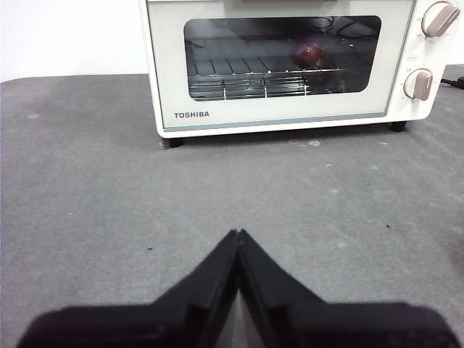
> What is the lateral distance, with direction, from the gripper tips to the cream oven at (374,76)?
16.5 cm right
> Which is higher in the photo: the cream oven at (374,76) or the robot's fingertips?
the cream oven at (374,76)
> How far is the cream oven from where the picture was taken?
about 40.3 cm
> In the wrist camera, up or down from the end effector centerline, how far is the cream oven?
4.2 cm up
